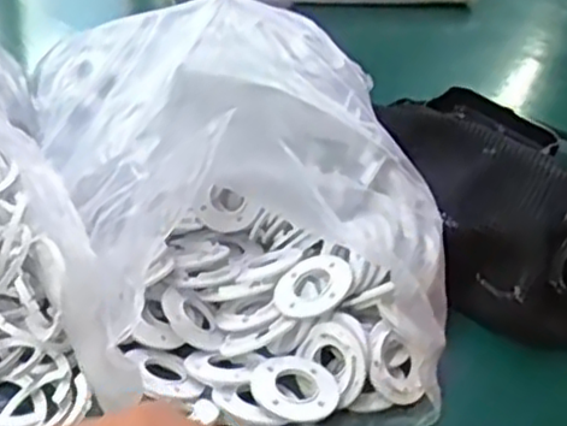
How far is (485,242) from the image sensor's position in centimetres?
50.7

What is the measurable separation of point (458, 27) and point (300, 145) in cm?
62.5

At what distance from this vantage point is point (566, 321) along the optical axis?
0.473 m

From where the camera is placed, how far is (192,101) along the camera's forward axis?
0.442 metres

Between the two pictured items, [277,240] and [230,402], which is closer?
[230,402]

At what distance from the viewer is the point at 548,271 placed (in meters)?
0.483

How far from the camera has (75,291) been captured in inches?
15.13

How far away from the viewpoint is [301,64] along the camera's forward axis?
50.4 centimetres

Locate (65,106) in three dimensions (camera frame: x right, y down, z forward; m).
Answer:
(-0.145, -0.071, 0.533)

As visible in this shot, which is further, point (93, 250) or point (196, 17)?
point (196, 17)

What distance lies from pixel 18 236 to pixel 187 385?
0.386 ft

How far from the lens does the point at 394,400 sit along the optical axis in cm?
41.6

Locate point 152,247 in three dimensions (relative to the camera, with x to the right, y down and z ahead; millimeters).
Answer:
(-64, 17, 392)

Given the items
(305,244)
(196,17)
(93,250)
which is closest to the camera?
(93,250)

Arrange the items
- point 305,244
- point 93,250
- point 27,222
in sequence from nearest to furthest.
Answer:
point 93,250, point 27,222, point 305,244

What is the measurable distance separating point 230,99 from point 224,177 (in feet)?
0.161

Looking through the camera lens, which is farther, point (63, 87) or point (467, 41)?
point (467, 41)

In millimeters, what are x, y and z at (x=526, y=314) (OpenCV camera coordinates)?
(147, 62, 481)

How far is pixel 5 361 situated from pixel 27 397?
2.8cm

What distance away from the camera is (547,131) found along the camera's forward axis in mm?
658

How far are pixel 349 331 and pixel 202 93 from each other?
0.153 metres

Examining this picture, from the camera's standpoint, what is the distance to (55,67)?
0.584m
